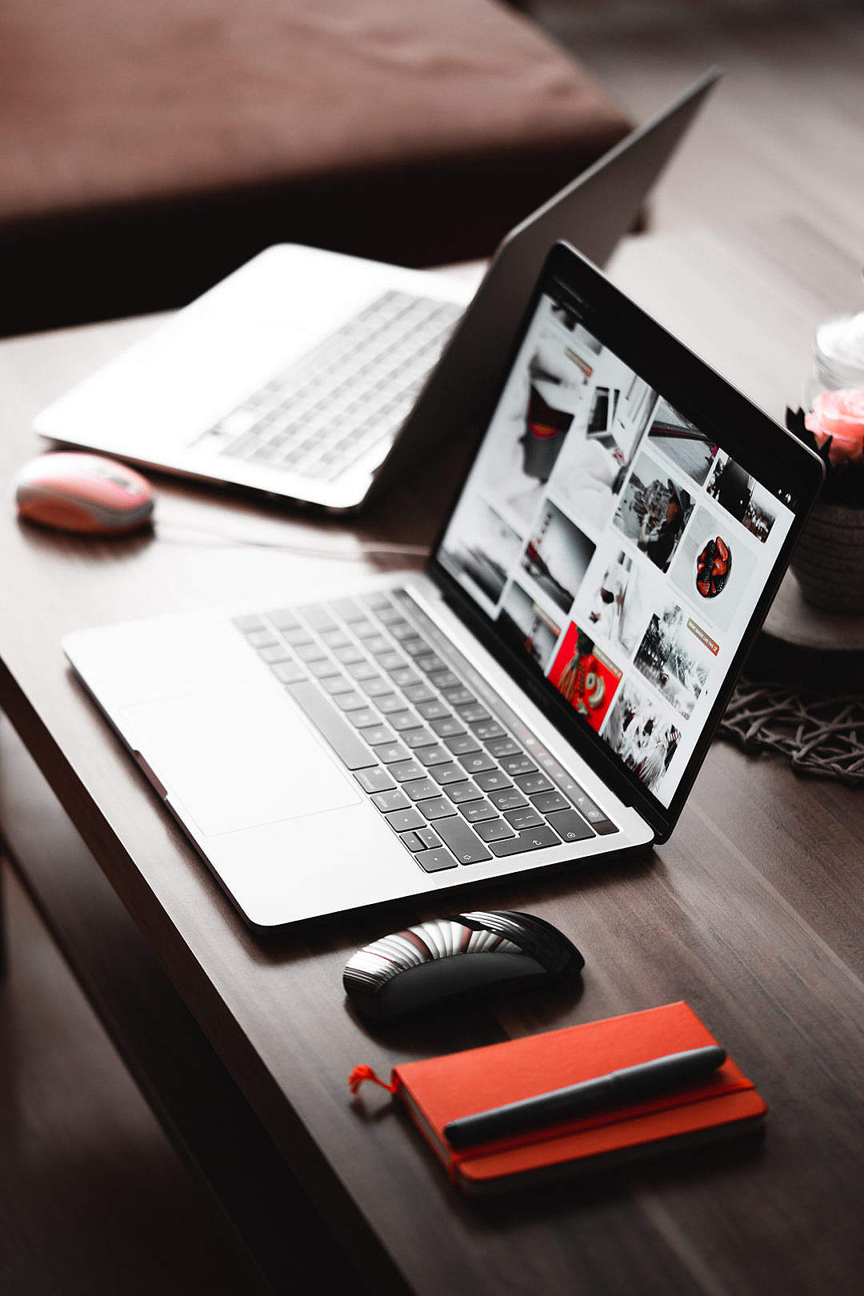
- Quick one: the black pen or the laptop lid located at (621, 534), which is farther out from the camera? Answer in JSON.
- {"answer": "laptop lid"}
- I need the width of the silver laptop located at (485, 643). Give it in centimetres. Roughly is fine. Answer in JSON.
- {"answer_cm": 28}
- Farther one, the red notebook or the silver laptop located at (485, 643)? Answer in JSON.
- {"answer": "silver laptop"}
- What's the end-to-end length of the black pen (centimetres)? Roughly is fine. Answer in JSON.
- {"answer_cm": 13}
